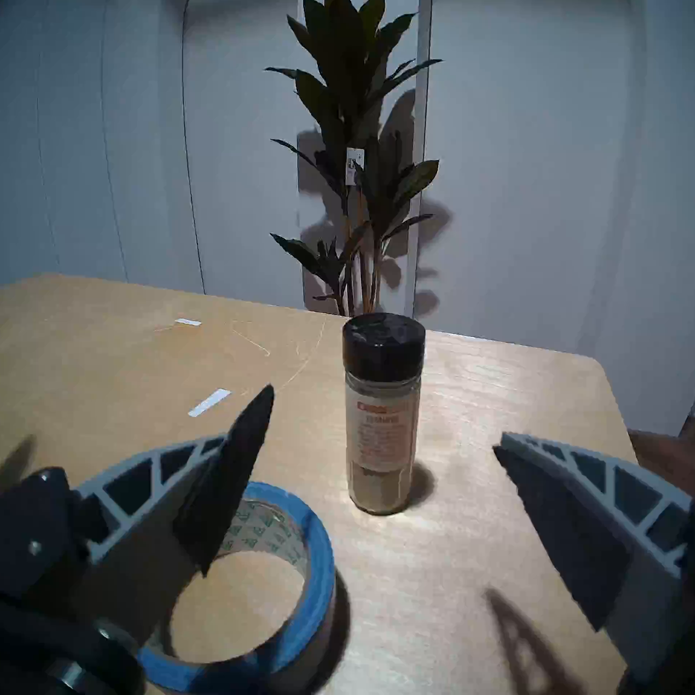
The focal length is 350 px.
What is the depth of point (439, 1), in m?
1.199
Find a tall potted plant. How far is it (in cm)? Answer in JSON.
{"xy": [346, 40], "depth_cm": 94.9}
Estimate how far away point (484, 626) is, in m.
0.151
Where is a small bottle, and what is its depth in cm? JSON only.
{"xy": [381, 344], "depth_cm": 16.1}
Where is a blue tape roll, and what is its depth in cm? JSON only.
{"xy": [252, 668], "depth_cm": 9.9}
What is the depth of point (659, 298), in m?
1.218
